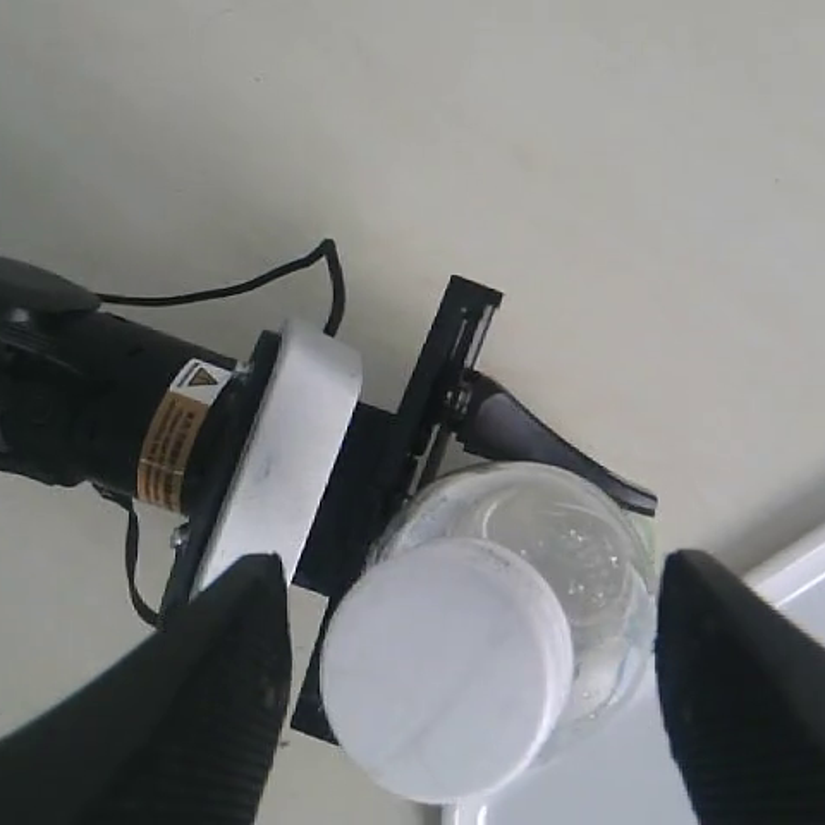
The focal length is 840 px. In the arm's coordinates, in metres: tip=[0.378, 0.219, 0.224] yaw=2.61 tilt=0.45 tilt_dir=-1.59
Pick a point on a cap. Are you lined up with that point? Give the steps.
Cap: pixel (444, 671)
Spot straight below the gripper: (492, 599)
Offset right in the picture ≈ -0.007 m
Offset up in the picture ≈ -0.011 m
Picture right, in the arm's axes = (cos(yaw), sin(yaw)) = (cos(2.61), sin(2.61)) = (-0.862, 0.507)
Picture up, in the arm's axes = (-sin(yaw), cos(yaw)) = (-0.507, -0.862)
Move = offset right × picture right + offset up × picture up = -0.007 × (-0.862, 0.507) + (-0.011) × (-0.507, -0.862) = (0.012, 0.006) m
Target = tip + move = (0.378, 0.219) + (0.012, 0.006) = (0.390, 0.225) m
Length of the move = √(0.012² + 0.006²) = 0.013 m
Lined up (within 0.02 m)? 0.013 < 0.02, so yes
